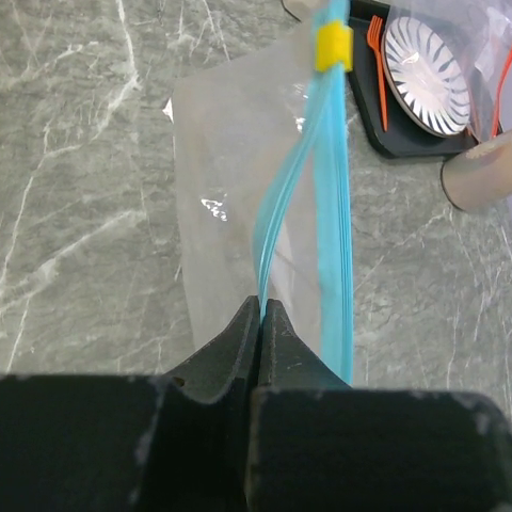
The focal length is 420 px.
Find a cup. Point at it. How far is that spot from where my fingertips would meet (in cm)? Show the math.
Where the fingertips would meet: at (266, 308), depth ≈ 14.9 cm
Cup: at (506, 165), depth ≈ 54.7 cm
Ahead = object depth - fingertip depth = 54.7 - 14.9 = 39.8 cm
Right of the fingertips ≈ 30.0 cm
Down from the fingertips ≈ -14.0 cm
Straight-line distance = √(ahead² + right² + down²) = √(39.8² + 30.0² + (-14.0)²) = 51.8 cm
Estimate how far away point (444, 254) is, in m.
0.59
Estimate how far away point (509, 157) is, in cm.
54.1
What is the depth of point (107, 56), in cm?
38.3
